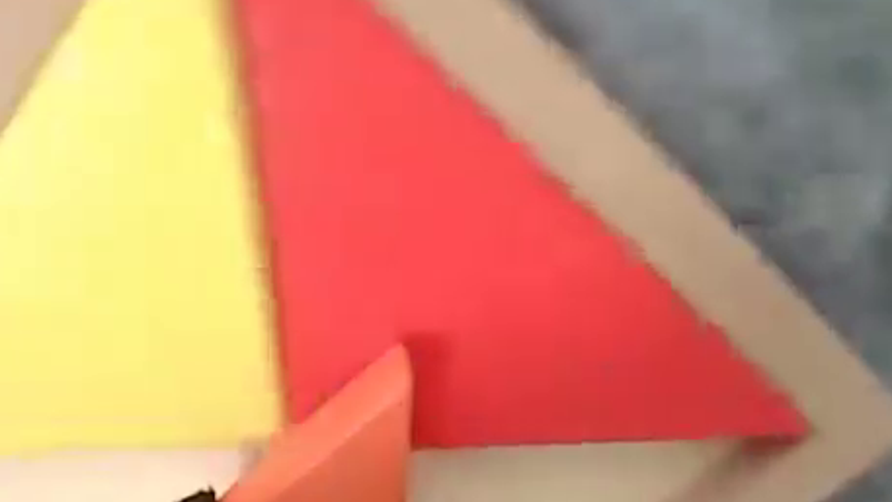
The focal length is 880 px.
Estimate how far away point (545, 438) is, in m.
0.121
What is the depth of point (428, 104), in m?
0.103
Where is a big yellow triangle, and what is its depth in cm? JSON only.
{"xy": [79, 295], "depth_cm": 11.3}
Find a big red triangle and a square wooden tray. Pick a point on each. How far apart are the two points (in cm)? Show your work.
Big red triangle: at (449, 256), depth ~ 11.0 cm
Square wooden tray: at (648, 163), depth ~ 10.6 cm
Offset across the image ~ 2.5 cm
Depth offset = 11.0 - 10.6 = 0.4 cm
Straight-line distance = sqrt(offset across the image**2 + depth offset**2) = sqrt(2.5**2 + 0.4**2) = 2.5 cm
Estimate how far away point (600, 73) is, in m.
0.110
